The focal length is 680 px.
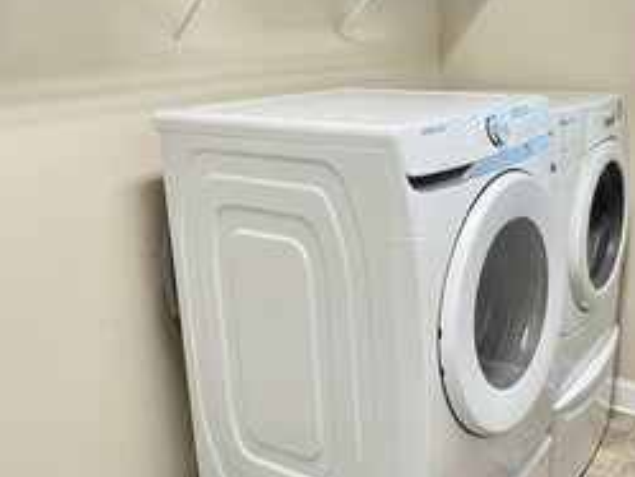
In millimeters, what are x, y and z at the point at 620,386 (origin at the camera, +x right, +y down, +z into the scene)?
(1151, 557, 2416)

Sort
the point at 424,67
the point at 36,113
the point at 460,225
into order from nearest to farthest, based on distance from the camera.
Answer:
the point at 460,225 < the point at 36,113 < the point at 424,67

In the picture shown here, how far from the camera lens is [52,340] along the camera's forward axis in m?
1.58

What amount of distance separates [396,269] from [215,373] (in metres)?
0.60

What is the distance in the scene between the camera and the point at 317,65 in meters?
2.07

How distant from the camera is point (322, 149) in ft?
3.99

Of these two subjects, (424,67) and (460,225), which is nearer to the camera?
(460,225)

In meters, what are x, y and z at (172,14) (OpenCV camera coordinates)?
(-0.32, -0.53, 1.68)

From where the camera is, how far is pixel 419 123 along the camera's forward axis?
1.14 meters

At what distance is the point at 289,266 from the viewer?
4.44 ft

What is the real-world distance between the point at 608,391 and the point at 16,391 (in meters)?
1.76

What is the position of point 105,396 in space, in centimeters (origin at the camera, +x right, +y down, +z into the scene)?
(-44, 34, 169)

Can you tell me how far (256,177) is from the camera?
135 centimetres

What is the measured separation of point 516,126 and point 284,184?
493 millimetres

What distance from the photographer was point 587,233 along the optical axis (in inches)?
74.3

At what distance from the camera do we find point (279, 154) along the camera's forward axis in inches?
50.9

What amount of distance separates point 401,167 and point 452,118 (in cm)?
17

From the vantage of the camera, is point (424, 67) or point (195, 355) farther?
point (424, 67)

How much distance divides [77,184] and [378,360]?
0.75 m

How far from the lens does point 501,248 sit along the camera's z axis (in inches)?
61.9

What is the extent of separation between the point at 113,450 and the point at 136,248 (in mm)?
463

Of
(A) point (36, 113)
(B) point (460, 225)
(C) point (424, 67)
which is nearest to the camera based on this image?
(B) point (460, 225)
